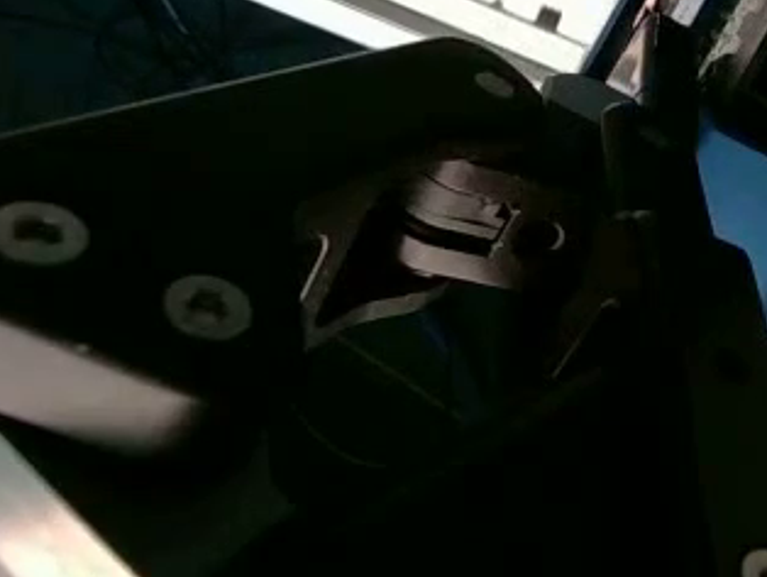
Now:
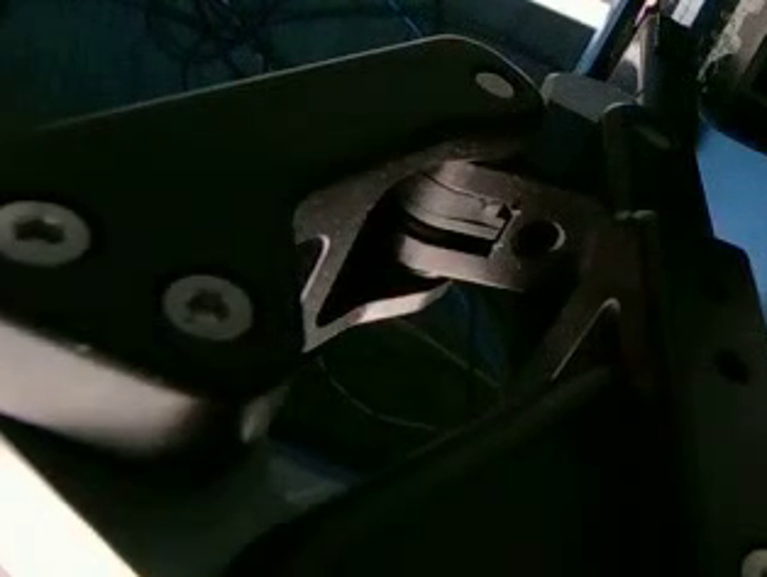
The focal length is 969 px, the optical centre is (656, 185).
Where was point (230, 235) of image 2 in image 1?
on the gripper
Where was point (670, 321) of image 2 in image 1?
on the gripper
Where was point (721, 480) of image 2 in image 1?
on the gripper
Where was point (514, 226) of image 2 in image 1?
moved
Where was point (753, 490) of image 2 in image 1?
on the gripper
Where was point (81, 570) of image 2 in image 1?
on the gripper
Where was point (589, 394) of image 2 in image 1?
on the gripper
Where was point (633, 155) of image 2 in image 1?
on the gripper
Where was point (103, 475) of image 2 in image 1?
on the gripper
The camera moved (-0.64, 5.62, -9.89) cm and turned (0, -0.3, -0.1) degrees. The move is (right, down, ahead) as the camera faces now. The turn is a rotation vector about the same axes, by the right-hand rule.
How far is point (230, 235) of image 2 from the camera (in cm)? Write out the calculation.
In image 1: it moves with the camera, so can't triangulate
Depth ≈ 7.6 cm
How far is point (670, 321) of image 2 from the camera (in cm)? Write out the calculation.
In image 1: it moves with the camera, so can't triangulate
Depth ≈ 8.8 cm
